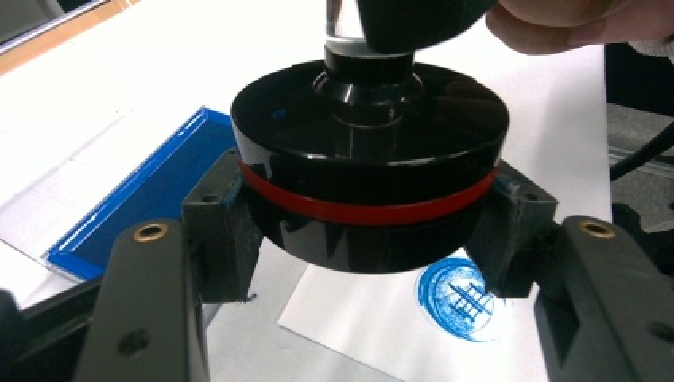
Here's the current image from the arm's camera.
Q: depth from camera for the spot at pixel 329,150
Tell me briefly.
A: 65 millimeters or so.
Q: Of the spot at pixel 539,66 and the spot at pixel 91,287, which one is farther from the camera? Tell me briefly.
A: The spot at pixel 539,66, I'd say.
Q: Is distance camera to the spot at pixel 547,282 smaller than 150 millimeters?
A: yep
Q: For this image, determine the depth of the spot at pixel 166,77. Answer in a sentence.
A: Its depth is about 308 millimeters.
Q: What is the true 3D distance from the spot at pixel 329,150 to the spot at pixel 91,287? Tell me briefly.
A: 53 millimeters
Q: Along the viewing direction, how far away is the spot at pixel 121,132? Tell me briefly.
A: About 261 millimeters.
